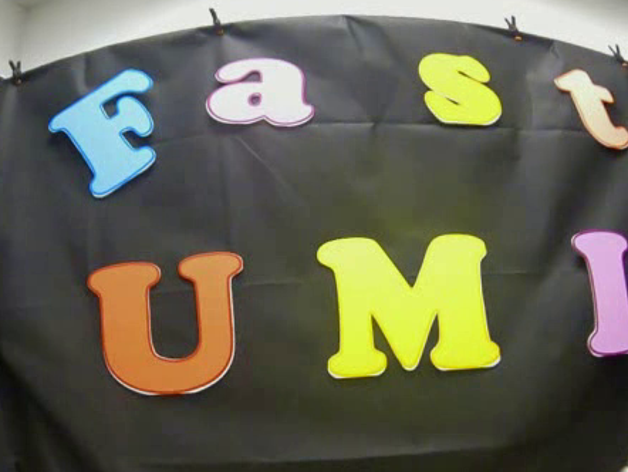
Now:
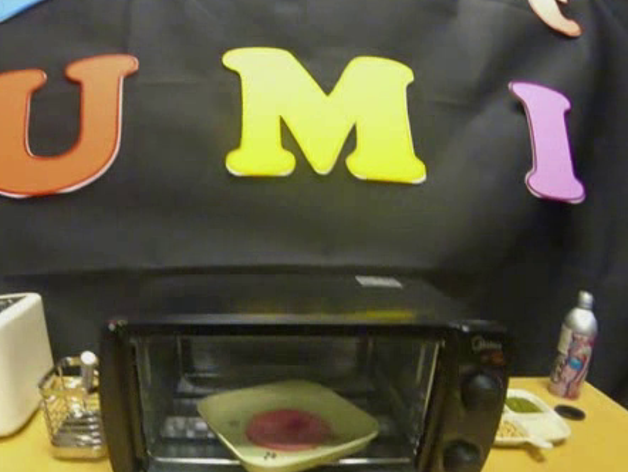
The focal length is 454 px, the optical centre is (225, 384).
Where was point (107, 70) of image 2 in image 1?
[215, 270]
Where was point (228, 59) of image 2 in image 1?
[322, 253]
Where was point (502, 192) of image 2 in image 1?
[566, 359]
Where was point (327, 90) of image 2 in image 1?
[411, 280]
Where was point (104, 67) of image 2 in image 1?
[212, 266]
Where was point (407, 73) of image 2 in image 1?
[480, 247]
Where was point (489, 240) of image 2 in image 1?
[555, 408]
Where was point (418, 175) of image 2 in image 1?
[493, 359]
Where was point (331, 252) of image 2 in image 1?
[420, 441]
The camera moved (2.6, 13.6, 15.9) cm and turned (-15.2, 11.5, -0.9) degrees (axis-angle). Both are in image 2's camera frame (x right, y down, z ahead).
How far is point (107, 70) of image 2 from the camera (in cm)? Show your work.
Same point in image 1: (215, 270)
Lens distortion: too large to triangulate
Estimated depth: about 56.1 cm
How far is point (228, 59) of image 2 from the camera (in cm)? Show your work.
Same point in image 1: (322, 253)
Lens distortion: too large to triangulate
Estimated depth: about 56.6 cm
